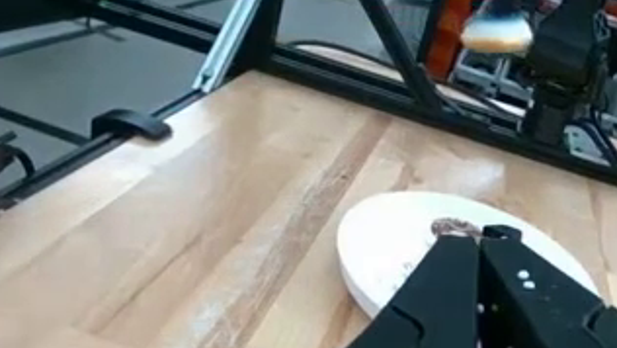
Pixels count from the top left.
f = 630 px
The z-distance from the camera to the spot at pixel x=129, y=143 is fifty-four centimetres.
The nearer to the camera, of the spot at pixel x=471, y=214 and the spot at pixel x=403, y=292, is the spot at pixel x=403, y=292.
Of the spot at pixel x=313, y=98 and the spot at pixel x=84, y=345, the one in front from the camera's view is the spot at pixel x=84, y=345.
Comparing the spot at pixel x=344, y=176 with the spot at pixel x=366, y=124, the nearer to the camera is the spot at pixel x=344, y=176.
